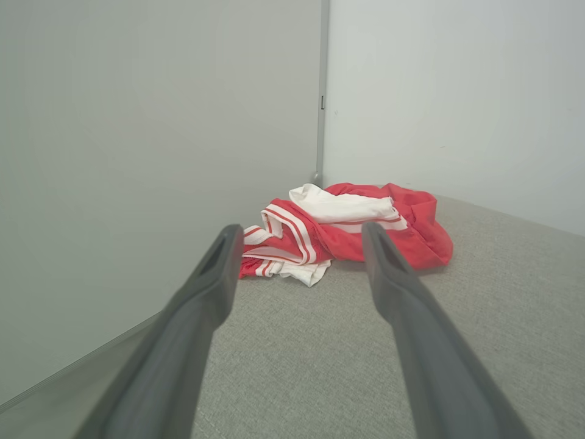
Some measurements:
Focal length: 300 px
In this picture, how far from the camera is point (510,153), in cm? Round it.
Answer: approx. 58 cm
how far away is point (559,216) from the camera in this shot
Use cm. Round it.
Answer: approx. 56 cm
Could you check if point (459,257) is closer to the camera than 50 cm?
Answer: yes
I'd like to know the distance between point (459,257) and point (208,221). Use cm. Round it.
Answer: approx. 52 cm
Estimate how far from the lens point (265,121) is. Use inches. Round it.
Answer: approx. 28 in
